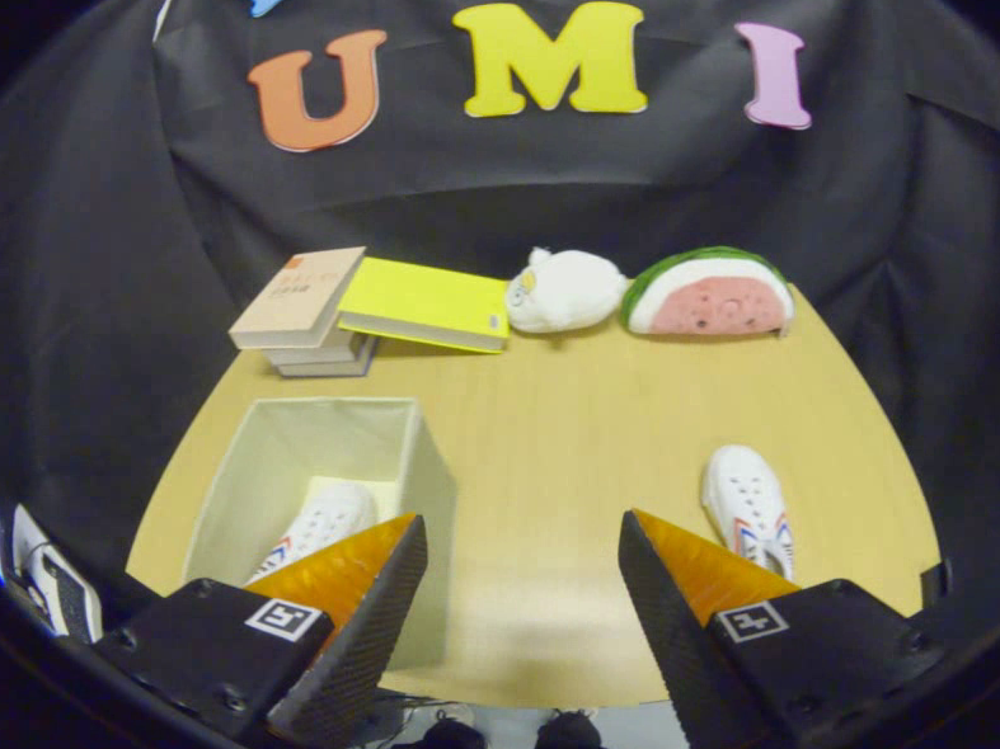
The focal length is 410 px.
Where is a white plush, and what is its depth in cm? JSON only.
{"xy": [564, 295], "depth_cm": 60.8}
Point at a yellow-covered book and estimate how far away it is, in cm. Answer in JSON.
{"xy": [423, 304], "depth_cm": 61.1}
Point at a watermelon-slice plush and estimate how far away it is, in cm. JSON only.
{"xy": [712, 291], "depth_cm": 56.7}
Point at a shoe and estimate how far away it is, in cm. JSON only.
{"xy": [746, 507], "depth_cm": 34.2}
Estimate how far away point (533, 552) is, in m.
0.375
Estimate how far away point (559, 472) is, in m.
0.457
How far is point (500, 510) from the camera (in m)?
0.421
